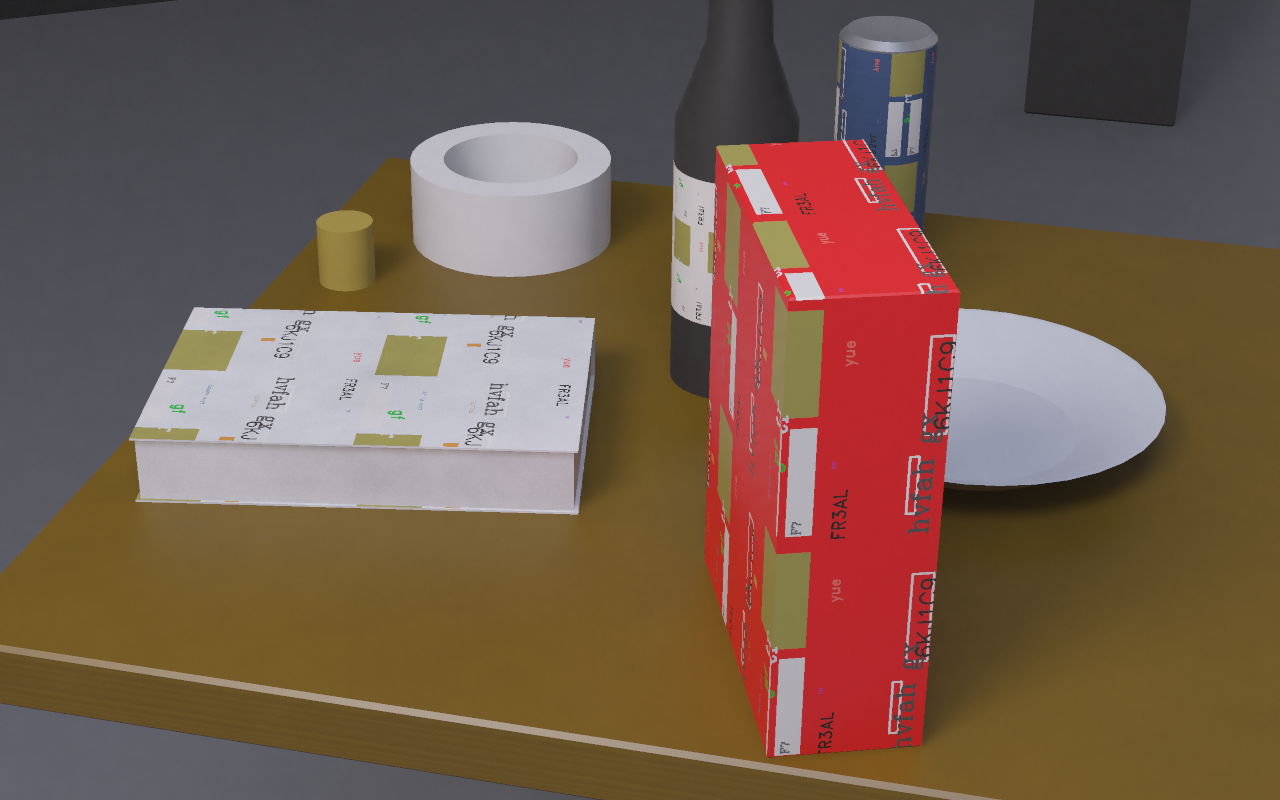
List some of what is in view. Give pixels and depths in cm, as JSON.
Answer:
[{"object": "book", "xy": [371, 411], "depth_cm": 102.9}, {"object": "box", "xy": [826, 442], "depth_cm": 79.2}]

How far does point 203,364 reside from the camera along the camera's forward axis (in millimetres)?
1070

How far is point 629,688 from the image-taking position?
894 millimetres

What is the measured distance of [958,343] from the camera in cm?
114.2

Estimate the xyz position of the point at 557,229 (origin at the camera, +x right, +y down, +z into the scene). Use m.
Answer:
(-0.045, -0.094, 1.235)

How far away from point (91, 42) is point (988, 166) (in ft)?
4.941

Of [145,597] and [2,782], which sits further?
[2,782]

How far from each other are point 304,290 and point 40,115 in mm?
2335

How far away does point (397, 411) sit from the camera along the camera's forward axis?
1030 millimetres

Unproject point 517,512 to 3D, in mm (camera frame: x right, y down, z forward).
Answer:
(-55, 51, 1014)

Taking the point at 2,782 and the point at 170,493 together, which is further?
the point at 2,782

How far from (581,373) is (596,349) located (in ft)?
0.320

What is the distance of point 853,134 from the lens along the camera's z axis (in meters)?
1.216

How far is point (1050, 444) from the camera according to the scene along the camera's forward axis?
1069 millimetres

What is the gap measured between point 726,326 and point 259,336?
30.2 cm

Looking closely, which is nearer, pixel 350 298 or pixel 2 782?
pixel 350 298

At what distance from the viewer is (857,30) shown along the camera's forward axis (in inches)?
47.47

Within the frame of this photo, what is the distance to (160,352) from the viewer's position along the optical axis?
2.703m
